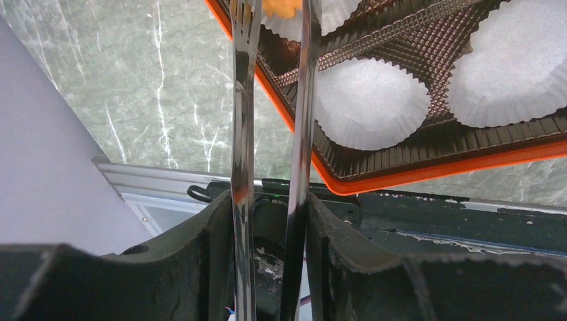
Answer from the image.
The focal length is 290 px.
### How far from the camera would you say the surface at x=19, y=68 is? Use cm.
~33.2 cm

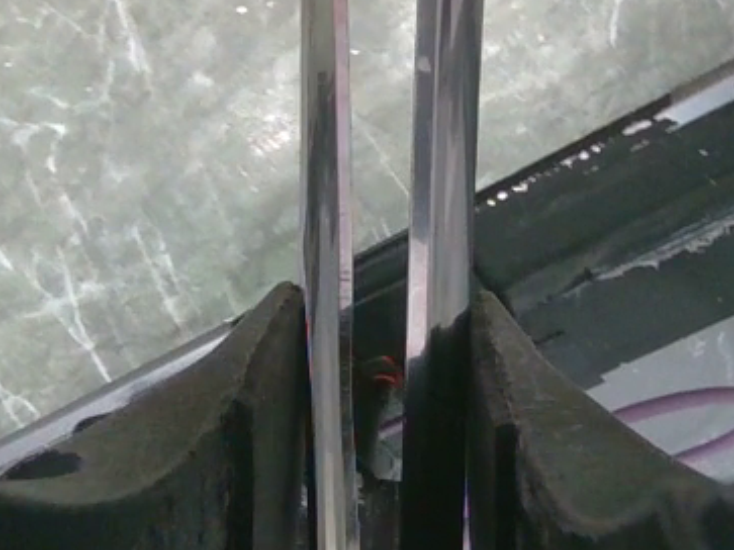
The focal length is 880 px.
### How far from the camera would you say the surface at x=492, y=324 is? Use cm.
~12.1 cm

